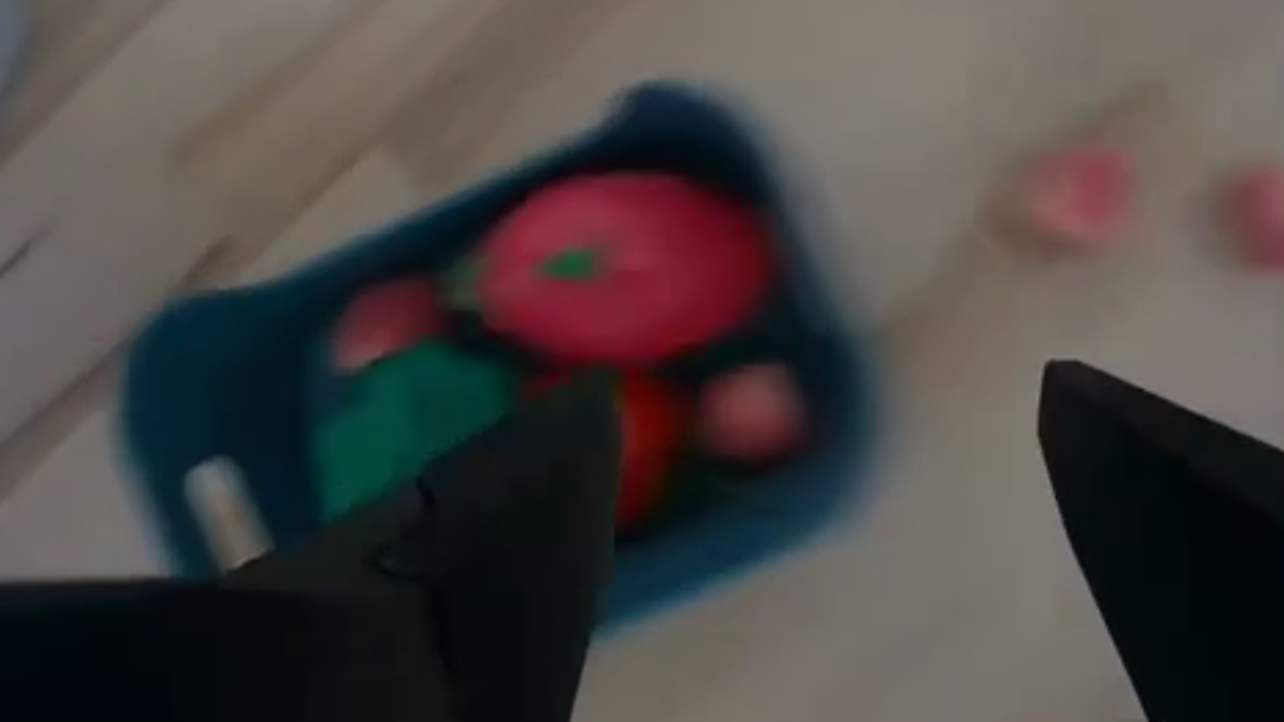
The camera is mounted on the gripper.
(1) distance the red tomato seen at <621, 263> and the teal tupperware seen at <197, 414>
Solution: Roughly 106mm
(2) Before I do anything, I need to know how wide the red tomato seen at <621, 263> is.
Solution: Roughly 42mm
(3) I'm curious how long the red tomato seen at <621, 263> is.
Solution: Roughly 68mm
